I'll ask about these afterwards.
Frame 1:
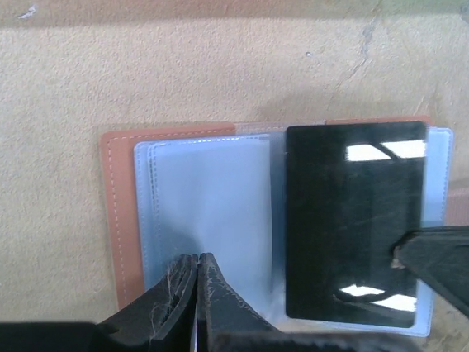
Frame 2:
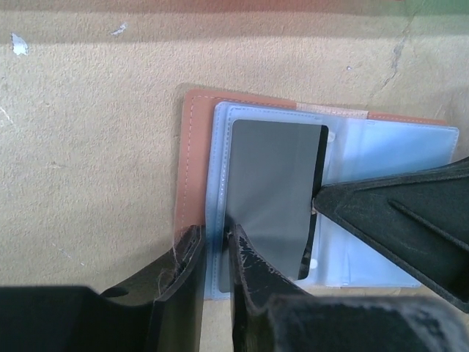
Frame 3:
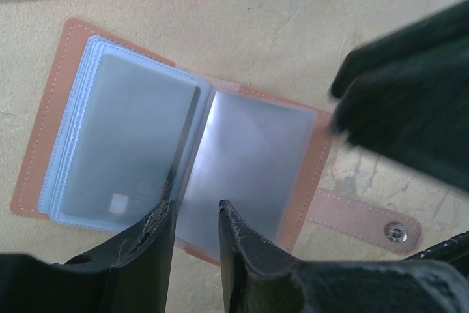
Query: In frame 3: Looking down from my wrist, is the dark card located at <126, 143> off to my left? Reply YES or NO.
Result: YES
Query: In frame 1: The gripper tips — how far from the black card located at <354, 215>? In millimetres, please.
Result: 70
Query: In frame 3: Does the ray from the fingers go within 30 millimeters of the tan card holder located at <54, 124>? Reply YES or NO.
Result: NO
